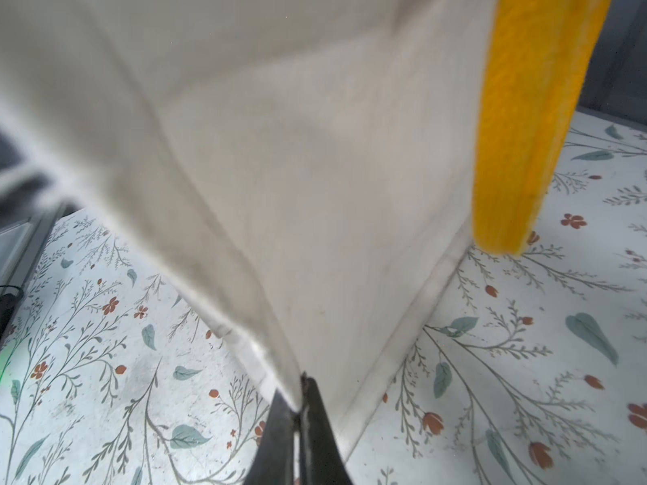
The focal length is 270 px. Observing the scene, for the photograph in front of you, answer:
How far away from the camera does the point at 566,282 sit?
220 mm

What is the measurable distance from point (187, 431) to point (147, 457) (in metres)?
0.15

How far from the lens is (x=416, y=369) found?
196 millimetres

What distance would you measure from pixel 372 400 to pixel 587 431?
0.12 metres

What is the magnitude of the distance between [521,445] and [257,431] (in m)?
0.16

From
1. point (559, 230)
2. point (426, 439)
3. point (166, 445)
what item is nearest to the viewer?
point (166, 445)

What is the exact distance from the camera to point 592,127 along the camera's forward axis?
0.32 metres

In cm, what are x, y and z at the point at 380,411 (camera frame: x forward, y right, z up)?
(18.3, 3.6, -10.3)

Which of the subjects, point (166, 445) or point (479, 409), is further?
point (479, 409)

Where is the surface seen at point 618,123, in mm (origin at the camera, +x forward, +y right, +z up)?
(322, 317, 120)

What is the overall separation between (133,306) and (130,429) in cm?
11.5

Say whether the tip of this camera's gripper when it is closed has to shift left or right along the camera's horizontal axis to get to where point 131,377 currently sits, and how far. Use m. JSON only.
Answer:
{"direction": "left", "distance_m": 0.159}

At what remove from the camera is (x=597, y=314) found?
0.20 m

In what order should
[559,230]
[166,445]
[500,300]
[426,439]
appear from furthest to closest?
1. [559,230]
2. [500,300]
3. [426,439]
4. [166,445]

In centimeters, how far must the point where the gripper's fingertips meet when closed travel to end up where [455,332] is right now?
15.4

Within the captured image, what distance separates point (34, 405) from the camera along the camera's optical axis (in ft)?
0.72

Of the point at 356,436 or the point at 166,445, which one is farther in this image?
the point at 356,436

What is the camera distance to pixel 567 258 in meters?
0.23

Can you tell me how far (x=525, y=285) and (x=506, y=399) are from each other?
85 mm

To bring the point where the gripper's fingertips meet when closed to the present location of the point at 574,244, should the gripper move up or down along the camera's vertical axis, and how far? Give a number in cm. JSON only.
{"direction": "up", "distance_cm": 4.8}

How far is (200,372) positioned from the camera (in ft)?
0.71

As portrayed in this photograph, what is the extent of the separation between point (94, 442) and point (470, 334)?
0.29m

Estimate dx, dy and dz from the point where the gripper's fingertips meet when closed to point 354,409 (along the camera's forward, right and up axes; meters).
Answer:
(0.090, 0.027, -0.055)

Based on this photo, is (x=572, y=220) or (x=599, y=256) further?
(x=572, y=220)

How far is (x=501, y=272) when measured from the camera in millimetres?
231

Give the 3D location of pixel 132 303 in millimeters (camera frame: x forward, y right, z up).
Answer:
(274, -204, -61)

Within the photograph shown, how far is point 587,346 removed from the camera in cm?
19.2
